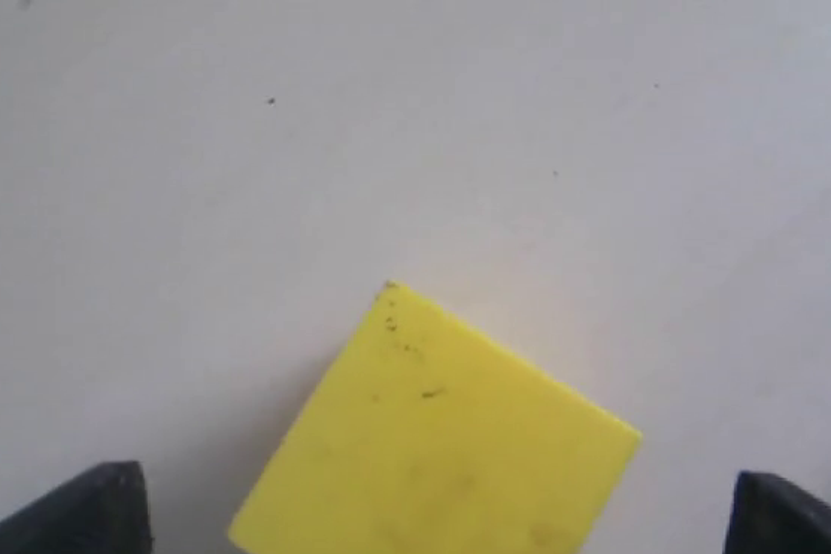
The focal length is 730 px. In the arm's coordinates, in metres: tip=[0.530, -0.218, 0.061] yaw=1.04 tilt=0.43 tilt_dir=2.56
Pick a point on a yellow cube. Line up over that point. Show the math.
Yellow cube: at (434, 489)
Spot straight below the gripper: (446, 499)
Offset right in the image ≈ -0.002 m
Offset up in the image ≈ 0.002 m
Image right, in the arm's axes = (cos(yaw), sin(yaw)) = (cos(1.04), sin(1.04)) = (0.506, 0.862)
Image up, in the arm's axes = (-sin(yaw), cos(yaw)) = (-0.862, 0.506)
Move = offset right · image right + offset up · image up = -0.002 · (0.506, 0.862) + 0.002 · (-0.862, 0.506) = (-0.003, -0.001) m
New position = tip + move = (0.530, -0.218) + (-0.003, -0.001) = (0.527, -0.219) m
Length of the move = √((-0.003)² + (-0.001)²) = 0.003 m
Already lined up (within 0.02 m)? 0.003 < 0.02, so yes
